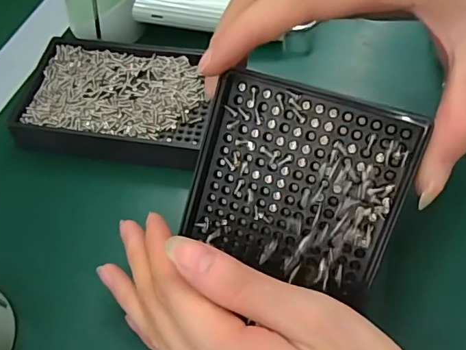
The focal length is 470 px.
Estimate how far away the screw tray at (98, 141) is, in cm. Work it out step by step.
Opposite edges: (13, 111), (202, 134)
Physical size ≈ 13.6 cm
Size in the image = √((202 − 13)² + (134 − 111)²) = 190 px
Depth = focal length × physical size ÷ size in the image = 470 × 13.6 ÷ 190 = 33.6 cm
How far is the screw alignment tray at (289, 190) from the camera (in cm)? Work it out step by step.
Opposite edges: (202, 141), (398, 217)
Physical size ≈ 9.4 cm
Size in the image = √((398 − 202)² + (217 − 141)²) = 210 px
Depth = focal length × physical size ÷ size in the image = 470 × 9.4 ÷ 210 = 21.0 cm
